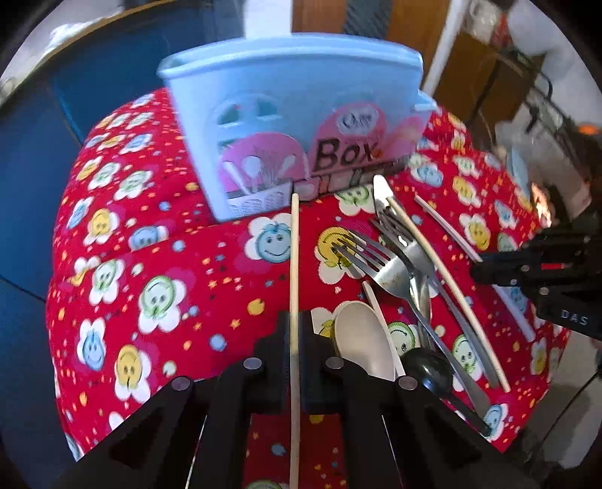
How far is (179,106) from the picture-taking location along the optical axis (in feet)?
0.270

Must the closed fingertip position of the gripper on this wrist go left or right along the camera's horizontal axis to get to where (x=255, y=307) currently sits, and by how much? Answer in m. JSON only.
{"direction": "left", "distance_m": 0.023}

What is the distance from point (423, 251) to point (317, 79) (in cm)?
12.2

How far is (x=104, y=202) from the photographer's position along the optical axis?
6.35 inches

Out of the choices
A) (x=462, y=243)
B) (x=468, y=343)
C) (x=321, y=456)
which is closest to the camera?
(x=321, y=456)

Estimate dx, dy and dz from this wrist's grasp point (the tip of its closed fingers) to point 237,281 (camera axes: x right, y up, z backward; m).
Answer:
(-0.035, 0.020, -0.008)

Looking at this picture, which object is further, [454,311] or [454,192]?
[454,192]

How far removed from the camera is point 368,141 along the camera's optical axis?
13.9 centimetres

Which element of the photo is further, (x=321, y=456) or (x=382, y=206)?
(x=382, y=206)

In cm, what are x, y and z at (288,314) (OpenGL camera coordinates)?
(-0.4, -2.8, -11.4)

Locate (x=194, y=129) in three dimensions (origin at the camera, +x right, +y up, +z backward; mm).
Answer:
(-51, 64, -95)

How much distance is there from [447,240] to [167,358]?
215 mm

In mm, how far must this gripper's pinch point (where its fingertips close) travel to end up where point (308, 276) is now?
26

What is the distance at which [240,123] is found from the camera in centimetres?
9.9

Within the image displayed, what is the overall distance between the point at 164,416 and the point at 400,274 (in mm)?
132

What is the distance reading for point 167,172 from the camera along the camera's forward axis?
0.583ft

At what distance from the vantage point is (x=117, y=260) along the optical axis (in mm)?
140

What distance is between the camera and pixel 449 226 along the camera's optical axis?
0.514 ft

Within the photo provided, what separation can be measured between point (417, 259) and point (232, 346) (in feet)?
0.412

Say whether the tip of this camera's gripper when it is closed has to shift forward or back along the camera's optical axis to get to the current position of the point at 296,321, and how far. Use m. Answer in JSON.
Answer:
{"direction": "back", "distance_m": 0.018}

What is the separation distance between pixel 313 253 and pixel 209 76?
0.117 metres

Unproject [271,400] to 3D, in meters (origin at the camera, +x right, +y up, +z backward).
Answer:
(-0.008, -0.048, -0.067)

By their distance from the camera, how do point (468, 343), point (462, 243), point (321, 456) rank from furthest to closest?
point (462, 243), point (468, 343), point (321, 456)

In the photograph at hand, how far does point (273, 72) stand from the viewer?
79 millimetres

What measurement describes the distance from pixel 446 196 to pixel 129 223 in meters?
0.286

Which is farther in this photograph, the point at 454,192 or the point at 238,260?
the point at 454,192

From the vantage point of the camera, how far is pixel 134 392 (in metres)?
0.104
